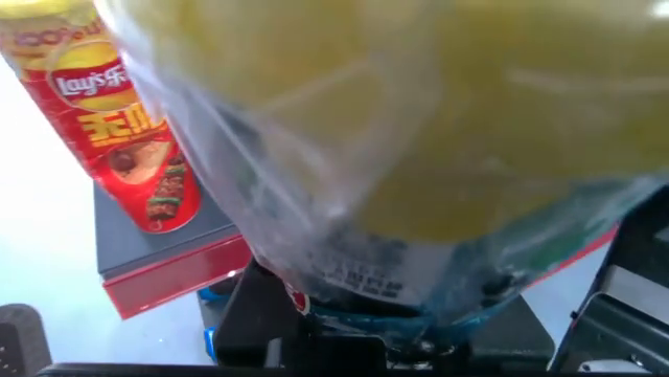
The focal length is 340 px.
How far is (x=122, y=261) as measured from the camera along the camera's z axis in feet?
0.96

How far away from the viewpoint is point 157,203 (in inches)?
11.42

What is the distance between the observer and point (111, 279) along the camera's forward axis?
0.935 feet

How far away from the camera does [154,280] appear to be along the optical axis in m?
0.30

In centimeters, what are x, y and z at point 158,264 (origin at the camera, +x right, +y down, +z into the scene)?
(-15.4, 6.2, 29.6)

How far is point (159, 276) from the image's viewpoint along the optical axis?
0.30m

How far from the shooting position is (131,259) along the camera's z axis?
294 millimetres

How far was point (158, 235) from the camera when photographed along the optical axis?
310 millimetres

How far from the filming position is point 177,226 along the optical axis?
0.31 metres

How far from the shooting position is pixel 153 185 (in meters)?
0.28
